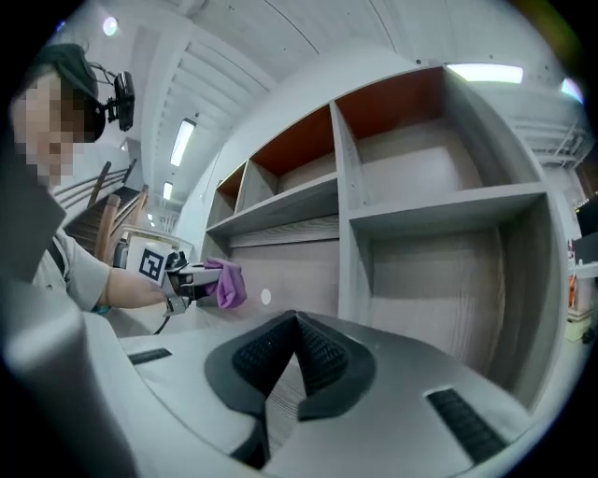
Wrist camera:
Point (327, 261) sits 310 mm from the camera.
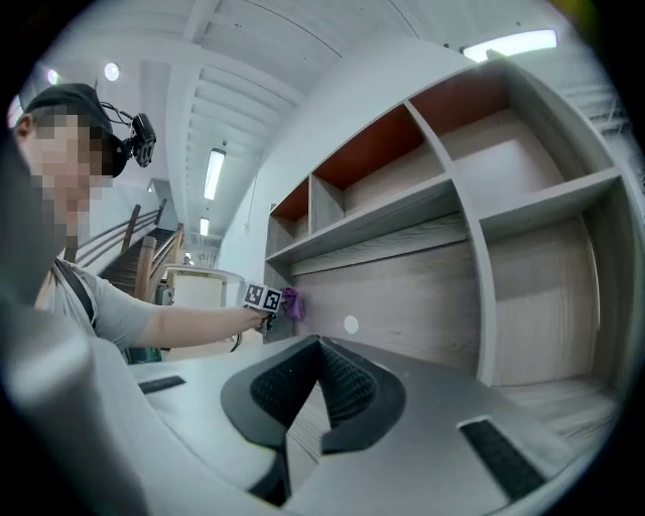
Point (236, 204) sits 2678 mm from the camera.
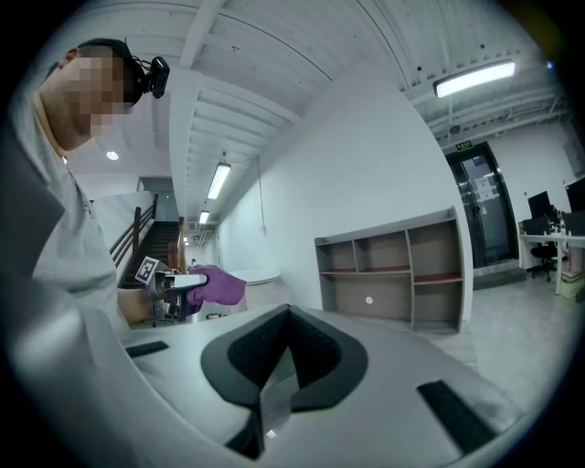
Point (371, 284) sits 803 mm from the camera.
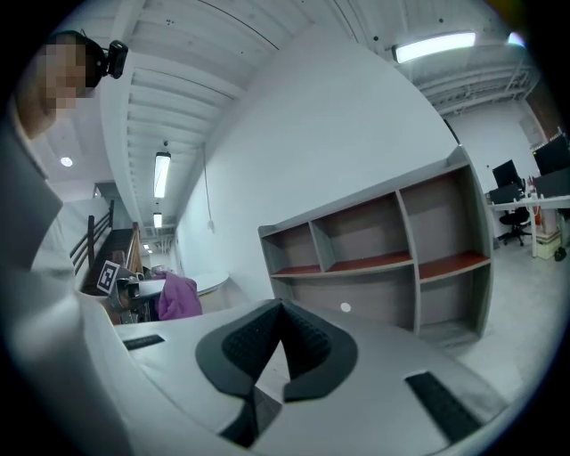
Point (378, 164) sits 428 mm from the camera.
